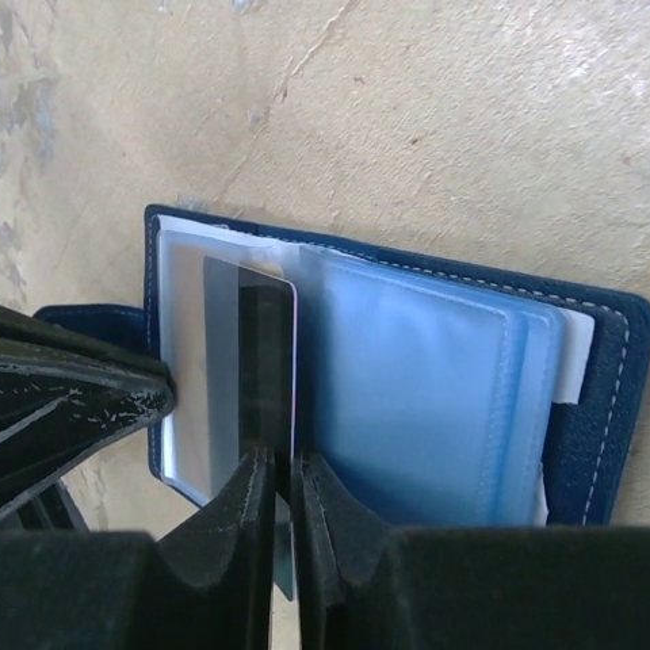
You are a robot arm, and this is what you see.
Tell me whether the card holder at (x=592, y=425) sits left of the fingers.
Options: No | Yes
No
